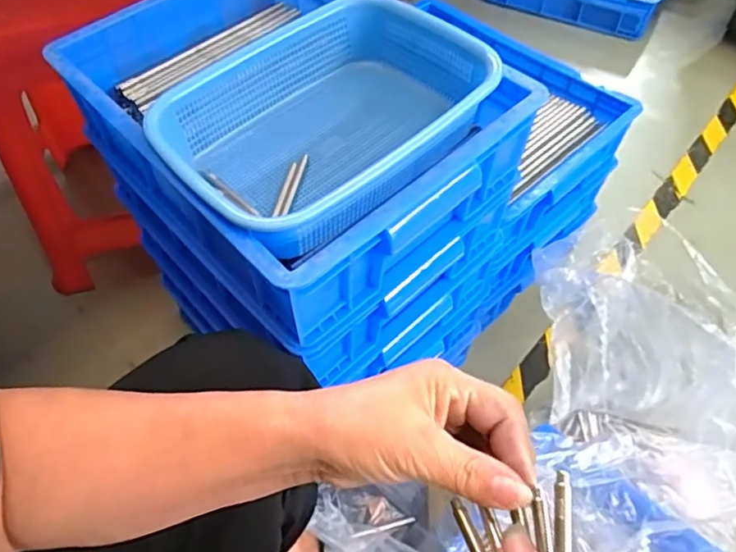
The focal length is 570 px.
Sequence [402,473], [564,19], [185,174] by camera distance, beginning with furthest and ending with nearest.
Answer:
[564,19]
[185,174]
[402,473]

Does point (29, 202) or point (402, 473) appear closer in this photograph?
point (402, 473)

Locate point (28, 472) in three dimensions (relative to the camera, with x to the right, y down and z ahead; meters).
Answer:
(-0.182, 0.105, 0.301)

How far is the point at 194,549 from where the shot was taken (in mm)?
378

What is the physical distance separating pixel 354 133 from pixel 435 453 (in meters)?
0.34

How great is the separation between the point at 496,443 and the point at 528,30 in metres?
1.39

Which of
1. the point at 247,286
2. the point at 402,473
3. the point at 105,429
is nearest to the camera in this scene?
the point at 402,473

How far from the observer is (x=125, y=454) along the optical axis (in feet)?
1.04

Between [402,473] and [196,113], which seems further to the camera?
[196,113]

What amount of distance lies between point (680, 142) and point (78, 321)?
3.949ft

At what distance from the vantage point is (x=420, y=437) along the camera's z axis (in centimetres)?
29.8

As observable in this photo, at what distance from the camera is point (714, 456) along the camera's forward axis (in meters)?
0.55

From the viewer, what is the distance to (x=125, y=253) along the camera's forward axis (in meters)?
0.96

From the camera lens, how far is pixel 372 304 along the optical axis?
0.52 m

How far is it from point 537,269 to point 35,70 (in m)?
0.74

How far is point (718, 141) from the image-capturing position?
1.20 m

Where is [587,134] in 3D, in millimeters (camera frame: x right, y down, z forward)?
(295, -196, 795)

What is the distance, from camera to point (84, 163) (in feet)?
4.38

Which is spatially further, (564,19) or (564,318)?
(564,19)

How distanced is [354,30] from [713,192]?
33.16 inches

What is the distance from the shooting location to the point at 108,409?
33.6cm

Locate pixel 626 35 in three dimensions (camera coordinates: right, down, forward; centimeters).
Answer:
(61.2, -57.9, 138.9)

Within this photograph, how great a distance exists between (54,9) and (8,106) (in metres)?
0.15
